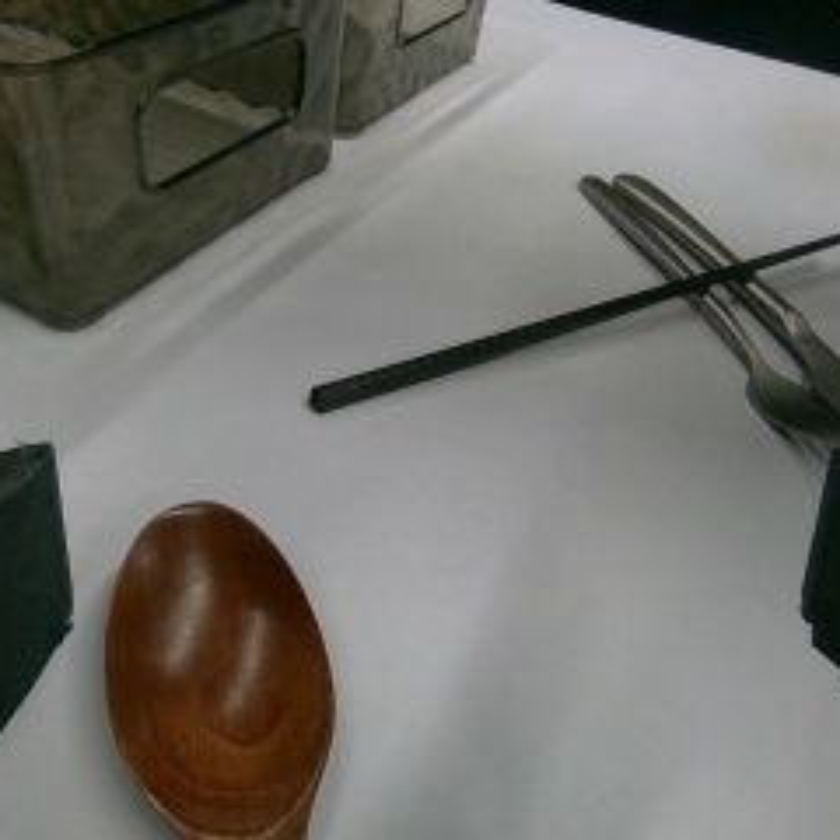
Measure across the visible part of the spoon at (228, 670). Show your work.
True size ≈ 4.2 cm
Edges: (106, 670), (327, 670)
Apparent size = 327 - 106 = 221 px
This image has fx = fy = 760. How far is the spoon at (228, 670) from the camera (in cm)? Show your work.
Distance from the camera = focal length × true size / apparent size = 760 × 4.2 / 221 = 14.4 cm
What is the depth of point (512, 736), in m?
0.157
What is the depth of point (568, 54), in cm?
45.4
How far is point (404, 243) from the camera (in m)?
0.284
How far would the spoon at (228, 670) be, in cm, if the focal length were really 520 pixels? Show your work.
Distance from the camera = focal length × true size / apparent size = 520 × 4.2 / 221 = 9.9 cm
